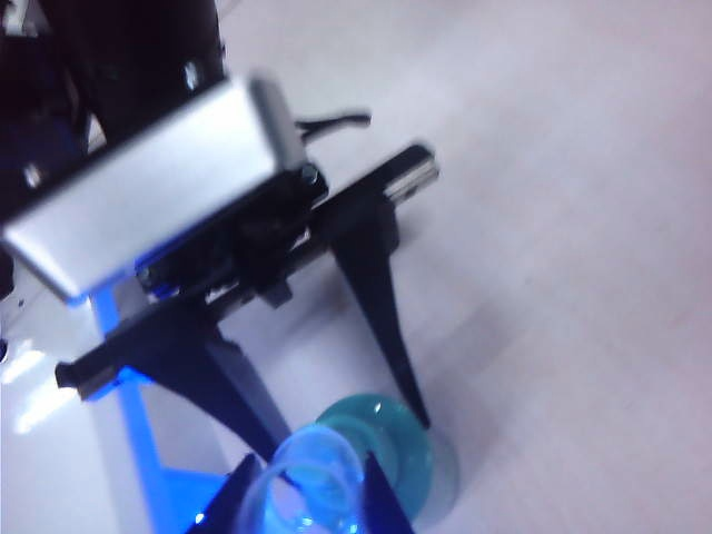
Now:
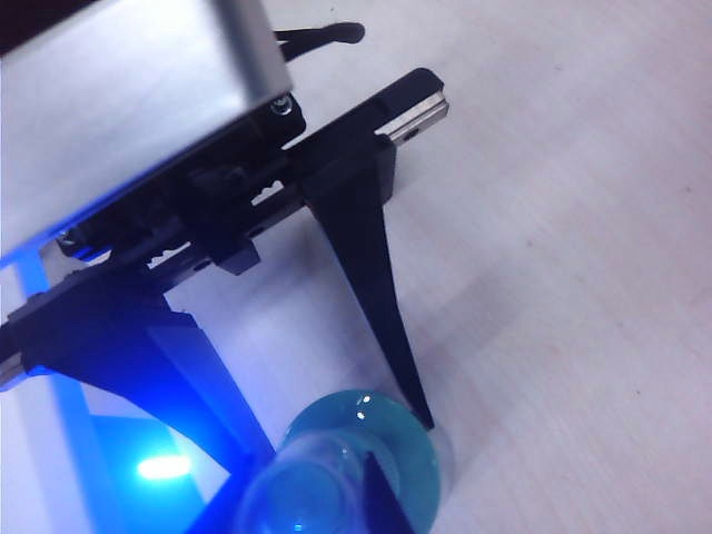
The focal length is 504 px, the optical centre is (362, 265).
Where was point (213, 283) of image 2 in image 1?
[258, 321]
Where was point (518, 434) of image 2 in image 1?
[521, 444]
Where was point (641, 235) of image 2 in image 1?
[620, 267]
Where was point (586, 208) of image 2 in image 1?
[572, 246]
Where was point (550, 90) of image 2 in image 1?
[537, 151]
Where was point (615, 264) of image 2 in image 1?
[599, 292]
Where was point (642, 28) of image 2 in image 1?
[613, 97]
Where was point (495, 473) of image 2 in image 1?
[501, 480]
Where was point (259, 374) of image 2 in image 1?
[295, 397]
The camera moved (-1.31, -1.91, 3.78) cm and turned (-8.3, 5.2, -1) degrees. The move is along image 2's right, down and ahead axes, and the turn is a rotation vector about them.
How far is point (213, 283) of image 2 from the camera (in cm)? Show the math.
Same point in image 1: (258, 321)
Lens distortion: small
Without the rotation = (258, 321) rotated by (8.3, -5.2, 1) degrees = (210, 246)
Shift in y = 246 - 283 = -37 px
Pixels from centre = 246 - 265 = -19 px
Depth = (focal length * move down - pixels from centre * move ahead) / shift = (504 * (-1.91) - (-19) * 3.78) / (-37) = (-962.64 - (-71.82)) / (-37) = -890.82 / (-37) = 24.1 cm
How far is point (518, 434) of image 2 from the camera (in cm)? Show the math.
Same point in image 1: (521, 444)
Lens distortion: small
Without the rotation = (521, 444) rotated by (8.3, -5.2, 1) degrees = (464, 364)
Shift in y = 364 - 434 = -70 px
Pixels from centre = 364 - 265 = 99 px
Depth = (focal length * move down - pixels from centre * move ahead) / shift = (504 * (-1.91) - 99 * 3.78) / (-70) = (-962.64 - 374.22) / (-70) = -1336.86 / (-70) = 19.1 cm
